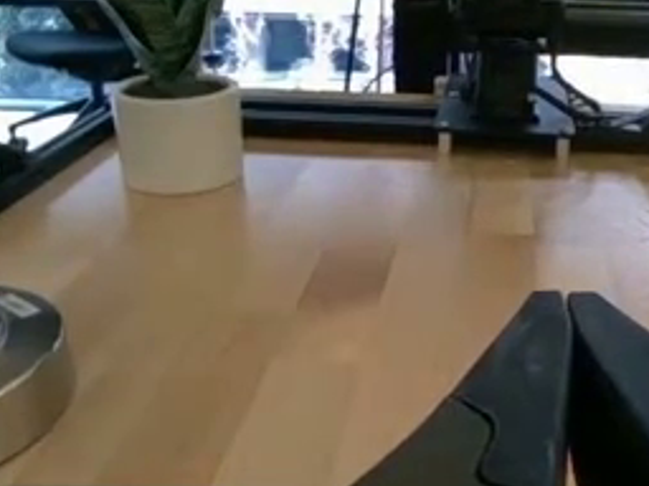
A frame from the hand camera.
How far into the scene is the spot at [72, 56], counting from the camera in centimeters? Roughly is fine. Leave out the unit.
293
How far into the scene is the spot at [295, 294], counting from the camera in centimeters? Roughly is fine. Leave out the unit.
50
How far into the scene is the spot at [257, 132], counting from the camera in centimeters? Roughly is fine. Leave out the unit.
79
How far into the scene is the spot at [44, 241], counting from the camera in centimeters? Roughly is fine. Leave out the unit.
58
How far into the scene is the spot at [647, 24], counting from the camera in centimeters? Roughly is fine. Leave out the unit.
98
